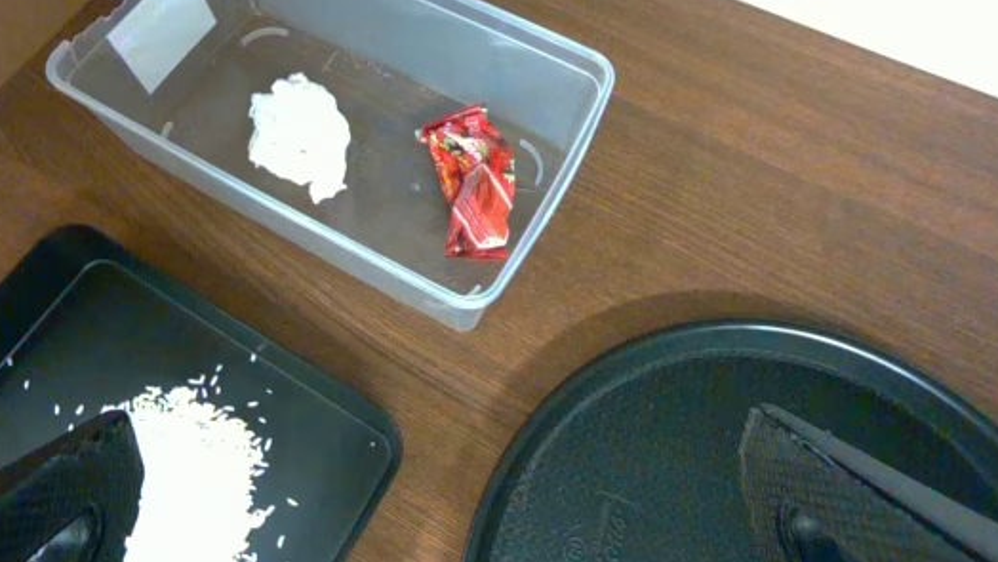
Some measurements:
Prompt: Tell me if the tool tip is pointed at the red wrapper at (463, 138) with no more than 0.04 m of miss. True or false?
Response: False.

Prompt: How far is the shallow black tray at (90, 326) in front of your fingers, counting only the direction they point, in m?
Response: Approximately 0.259 m.

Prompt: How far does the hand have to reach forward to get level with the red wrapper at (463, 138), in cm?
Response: Approximately 34.3 cm.

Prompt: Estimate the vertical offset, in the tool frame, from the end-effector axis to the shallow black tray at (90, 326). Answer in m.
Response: 0.166 m down.

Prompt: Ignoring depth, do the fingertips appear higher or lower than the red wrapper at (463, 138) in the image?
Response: Lower.

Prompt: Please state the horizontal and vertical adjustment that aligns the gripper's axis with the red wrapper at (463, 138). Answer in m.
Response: 0.012 m right, 0.065 m down.

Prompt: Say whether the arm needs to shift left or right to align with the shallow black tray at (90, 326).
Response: Left.

